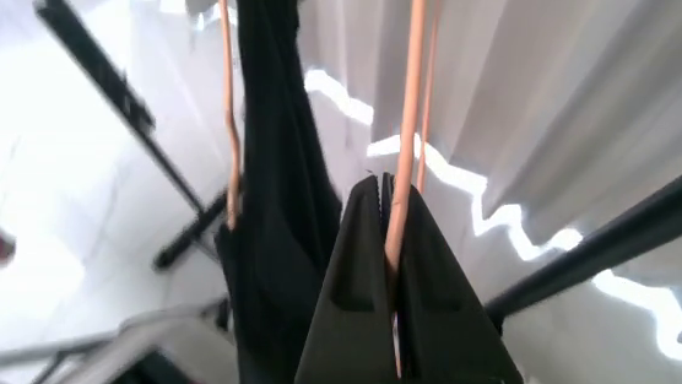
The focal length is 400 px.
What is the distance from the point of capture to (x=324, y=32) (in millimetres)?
1164

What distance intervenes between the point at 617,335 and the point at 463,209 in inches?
20.64

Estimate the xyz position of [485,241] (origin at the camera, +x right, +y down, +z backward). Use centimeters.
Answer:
(42.2, 14.4, -114.2)

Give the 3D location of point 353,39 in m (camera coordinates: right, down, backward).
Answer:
(0.036, -0.418, -1.092)

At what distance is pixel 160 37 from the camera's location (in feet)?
5.078

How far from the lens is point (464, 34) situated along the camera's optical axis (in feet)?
2.685

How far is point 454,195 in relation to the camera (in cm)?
120.4

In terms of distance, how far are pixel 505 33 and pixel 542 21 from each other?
0.081 metres

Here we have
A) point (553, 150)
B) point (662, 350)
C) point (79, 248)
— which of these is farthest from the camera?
point (79, 248)

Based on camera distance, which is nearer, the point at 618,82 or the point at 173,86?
the point at 618,82

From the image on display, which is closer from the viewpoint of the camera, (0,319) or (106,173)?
(0,319)

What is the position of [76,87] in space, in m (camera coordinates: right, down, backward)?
(-0.961, -0.379, -1.447)

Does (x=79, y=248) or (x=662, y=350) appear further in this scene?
(x=79, y=248)

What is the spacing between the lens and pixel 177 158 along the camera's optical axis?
1.314 m

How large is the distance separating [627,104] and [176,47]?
4.827 feet

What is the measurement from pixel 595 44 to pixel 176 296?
113.7 cm

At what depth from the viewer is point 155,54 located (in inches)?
59.51

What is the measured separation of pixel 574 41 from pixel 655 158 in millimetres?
280

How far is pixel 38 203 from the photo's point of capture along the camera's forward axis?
124.8 centimetres

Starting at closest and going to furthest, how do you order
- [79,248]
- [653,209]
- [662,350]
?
[653,209] → [662,350] → [79,248]

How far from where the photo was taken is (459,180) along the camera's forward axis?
120.1 cm

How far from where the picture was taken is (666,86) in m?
0.606

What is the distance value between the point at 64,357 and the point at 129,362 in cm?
39.5
